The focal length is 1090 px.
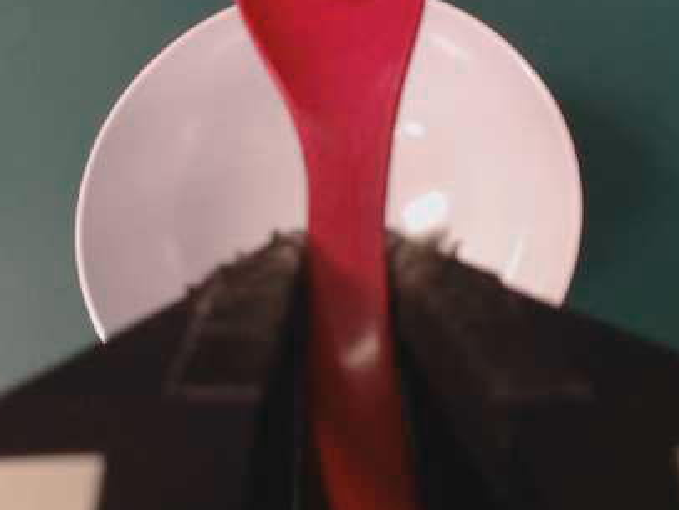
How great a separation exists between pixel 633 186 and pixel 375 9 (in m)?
0.227

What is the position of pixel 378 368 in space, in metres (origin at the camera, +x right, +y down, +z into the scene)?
(0.005, 0.015, 0.142)

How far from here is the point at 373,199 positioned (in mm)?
152

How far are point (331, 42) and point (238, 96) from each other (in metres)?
0.202

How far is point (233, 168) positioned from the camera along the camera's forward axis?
36.4 centimetres

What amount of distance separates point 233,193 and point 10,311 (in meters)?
0.093

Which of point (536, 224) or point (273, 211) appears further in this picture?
point (273, 211)

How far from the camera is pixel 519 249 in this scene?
0.322m

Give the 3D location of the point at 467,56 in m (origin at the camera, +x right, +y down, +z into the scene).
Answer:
(0.039, -0.060, 0.329)

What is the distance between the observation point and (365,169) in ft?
0.503

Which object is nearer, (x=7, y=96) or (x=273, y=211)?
(x=273, y=211)

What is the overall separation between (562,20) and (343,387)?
0.276 metres

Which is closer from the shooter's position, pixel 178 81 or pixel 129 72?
pixel 178 81

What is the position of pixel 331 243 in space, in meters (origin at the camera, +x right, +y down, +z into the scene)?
(-0.001, -0.002, 0.151)

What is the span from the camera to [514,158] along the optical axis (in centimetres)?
32.8

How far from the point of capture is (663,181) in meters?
0.363

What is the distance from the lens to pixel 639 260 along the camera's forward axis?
1.168 ft

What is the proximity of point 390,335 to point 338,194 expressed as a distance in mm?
22

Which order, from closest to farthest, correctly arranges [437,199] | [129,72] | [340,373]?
[340,373] < [437,199] < [129,72]

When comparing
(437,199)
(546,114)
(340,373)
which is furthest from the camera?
(437,199)

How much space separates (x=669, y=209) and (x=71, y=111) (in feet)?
0.714

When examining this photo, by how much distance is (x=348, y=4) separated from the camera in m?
0.158

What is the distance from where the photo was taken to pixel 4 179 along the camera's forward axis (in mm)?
400
